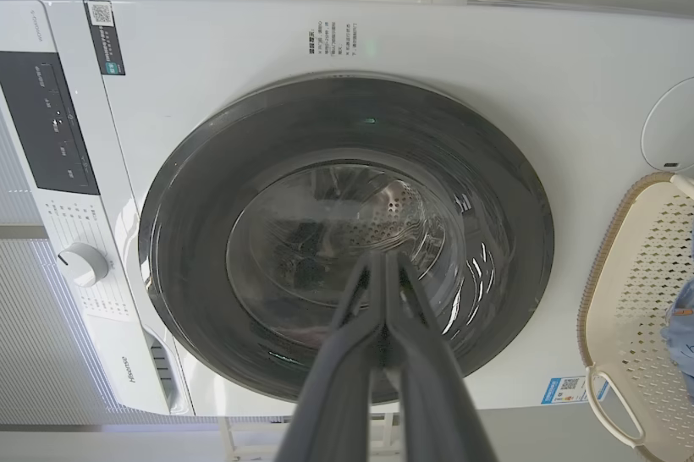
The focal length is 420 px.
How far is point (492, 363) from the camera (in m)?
0.60
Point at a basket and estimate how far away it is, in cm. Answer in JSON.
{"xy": [626, 312], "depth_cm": 53.8}
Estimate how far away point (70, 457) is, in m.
1.79
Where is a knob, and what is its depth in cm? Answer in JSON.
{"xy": [85, 266], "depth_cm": 48.3}
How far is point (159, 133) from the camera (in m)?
0.41
